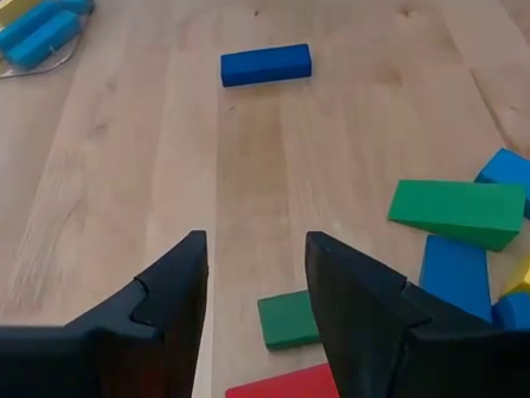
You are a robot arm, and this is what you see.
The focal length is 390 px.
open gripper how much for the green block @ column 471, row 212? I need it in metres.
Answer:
0.032 m
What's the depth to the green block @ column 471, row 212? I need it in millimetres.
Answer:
203 mm
